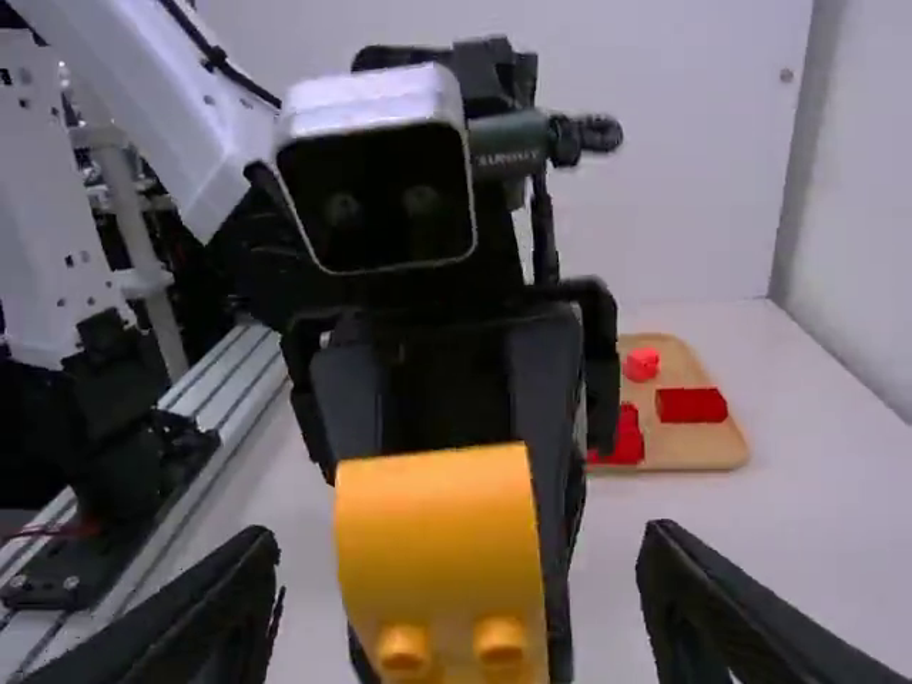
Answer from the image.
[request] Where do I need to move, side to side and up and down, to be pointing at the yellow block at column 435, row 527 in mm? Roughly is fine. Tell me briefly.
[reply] 4 millimetres left and 11 millimetres up.
